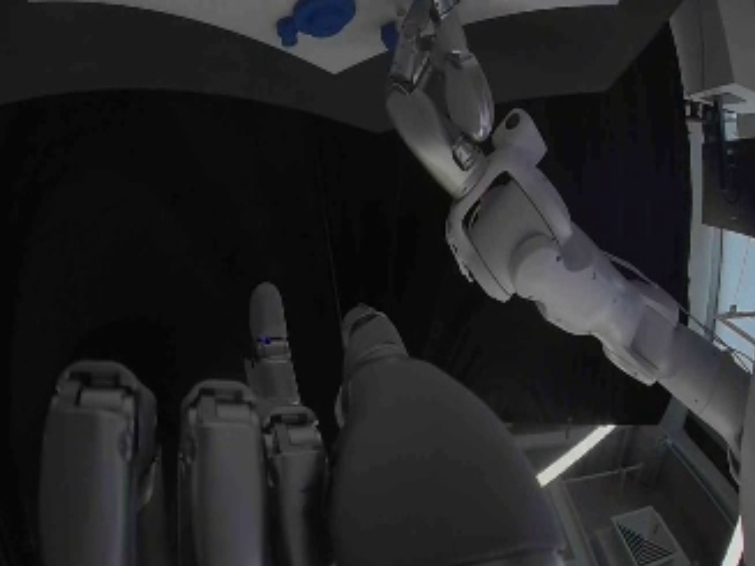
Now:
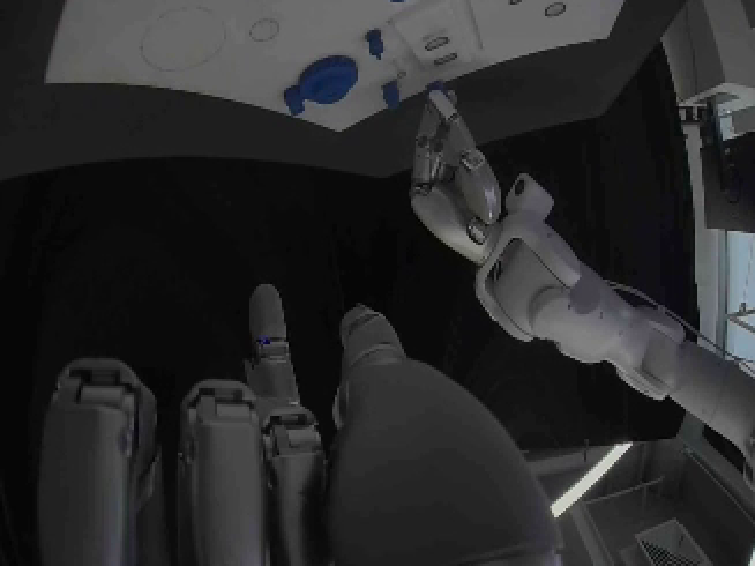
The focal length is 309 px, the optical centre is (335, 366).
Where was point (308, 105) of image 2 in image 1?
[301, 38]
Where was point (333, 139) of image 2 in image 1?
[327, 82]
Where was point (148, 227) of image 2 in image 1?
[134, 171]
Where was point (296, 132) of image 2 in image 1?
[289, 71]
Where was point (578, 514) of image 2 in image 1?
[556, 490]
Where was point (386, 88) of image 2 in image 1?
[385, 29]
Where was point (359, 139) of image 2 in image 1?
[354, 84]
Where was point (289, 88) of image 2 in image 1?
[282, 19]
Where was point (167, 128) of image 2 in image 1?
[153, 56]
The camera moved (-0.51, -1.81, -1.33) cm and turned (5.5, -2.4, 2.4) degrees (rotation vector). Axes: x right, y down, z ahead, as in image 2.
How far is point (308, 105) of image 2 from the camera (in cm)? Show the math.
Match in image 1: (301, 38)
Lens distortion: too large to triangulate
Estimated depth ≈ 31.8 cm
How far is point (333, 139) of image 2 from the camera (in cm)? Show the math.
Match in image 1: (327, 82)
Lens distortion: too large to triangulate
Estimated depth ≈ 46.0 cm
